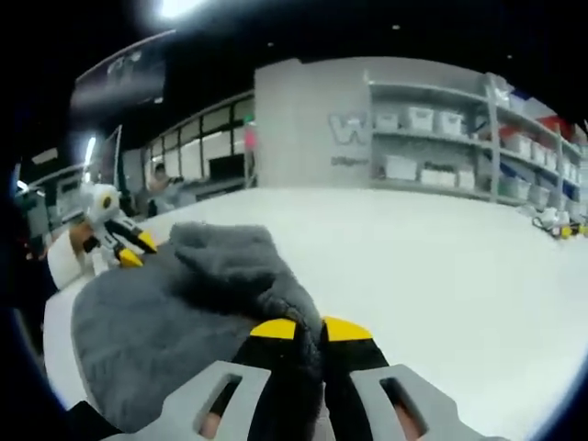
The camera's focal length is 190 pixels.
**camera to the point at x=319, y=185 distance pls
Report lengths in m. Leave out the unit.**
2.724

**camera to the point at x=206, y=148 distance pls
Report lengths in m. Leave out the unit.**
3.819

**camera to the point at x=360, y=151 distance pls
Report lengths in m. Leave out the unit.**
2.393

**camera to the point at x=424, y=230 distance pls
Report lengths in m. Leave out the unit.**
0.351

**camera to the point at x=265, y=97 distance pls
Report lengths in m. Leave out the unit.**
2.430

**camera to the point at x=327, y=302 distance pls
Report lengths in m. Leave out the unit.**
0.177

